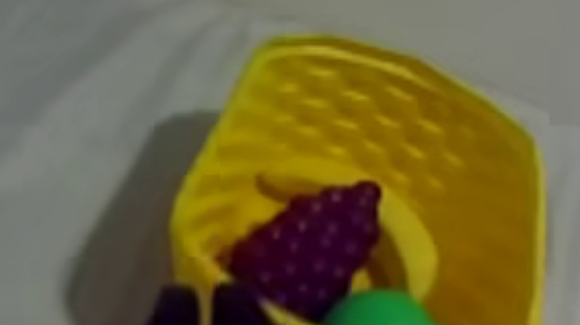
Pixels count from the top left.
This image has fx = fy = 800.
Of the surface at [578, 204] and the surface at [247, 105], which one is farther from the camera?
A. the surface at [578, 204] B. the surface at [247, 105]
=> A
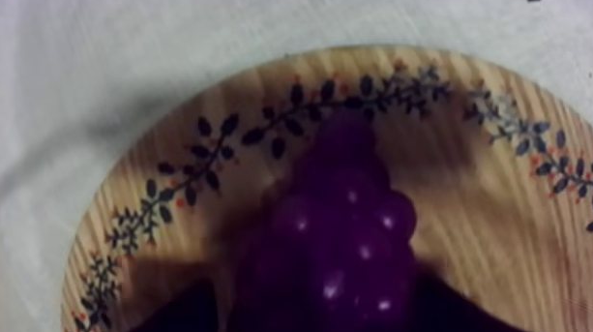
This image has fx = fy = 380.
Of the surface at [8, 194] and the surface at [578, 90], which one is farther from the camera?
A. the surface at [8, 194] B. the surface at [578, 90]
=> A
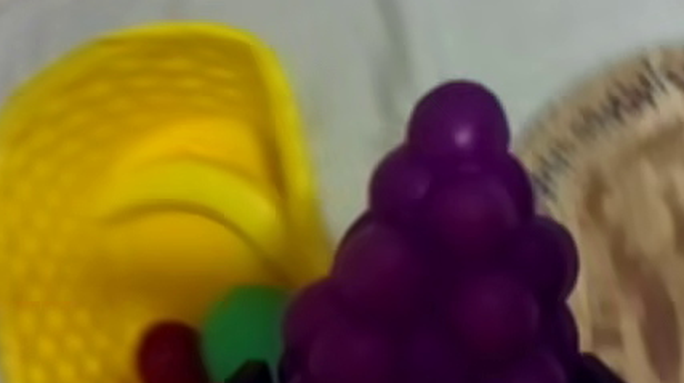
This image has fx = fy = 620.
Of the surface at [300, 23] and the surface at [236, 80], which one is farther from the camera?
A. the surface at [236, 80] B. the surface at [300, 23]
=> B
